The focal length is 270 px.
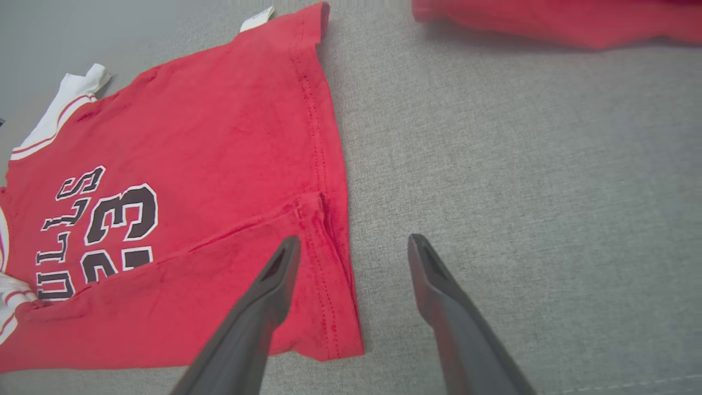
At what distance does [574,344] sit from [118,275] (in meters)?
0.25

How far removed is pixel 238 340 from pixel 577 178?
0.477ft

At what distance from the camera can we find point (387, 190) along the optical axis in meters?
0.14

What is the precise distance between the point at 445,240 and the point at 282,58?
14.9 centimetres

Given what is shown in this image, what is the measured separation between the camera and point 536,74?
5.47 inches

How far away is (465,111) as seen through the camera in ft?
0.47

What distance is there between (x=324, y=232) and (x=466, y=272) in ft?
0.22

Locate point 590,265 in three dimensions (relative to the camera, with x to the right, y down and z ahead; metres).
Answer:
(0.098, 0.028, 0.108)

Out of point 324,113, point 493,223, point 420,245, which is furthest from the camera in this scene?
point 324,113

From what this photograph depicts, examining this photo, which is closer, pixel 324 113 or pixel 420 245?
pixel 420 245

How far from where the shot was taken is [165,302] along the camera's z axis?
0.525 ft

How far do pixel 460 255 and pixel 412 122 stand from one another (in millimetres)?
75

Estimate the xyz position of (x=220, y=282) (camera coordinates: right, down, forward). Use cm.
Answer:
(-7.3, 4.7, 15.1)

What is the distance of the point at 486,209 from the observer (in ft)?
0.41

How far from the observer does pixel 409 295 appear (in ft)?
0.41

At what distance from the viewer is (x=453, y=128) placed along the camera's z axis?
14.2cm

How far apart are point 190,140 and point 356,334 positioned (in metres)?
0.17

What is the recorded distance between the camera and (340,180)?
151 mm

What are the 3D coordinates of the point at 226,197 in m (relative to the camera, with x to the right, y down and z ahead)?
(-0.077, 0.000, 0.169)

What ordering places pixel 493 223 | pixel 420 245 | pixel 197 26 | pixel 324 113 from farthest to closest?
pixel 197 26
pixel 324 113
pixel 493 223
pixel 420 245

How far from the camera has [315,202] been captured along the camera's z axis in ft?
0.45

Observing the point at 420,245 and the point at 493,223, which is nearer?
the point at 420,245
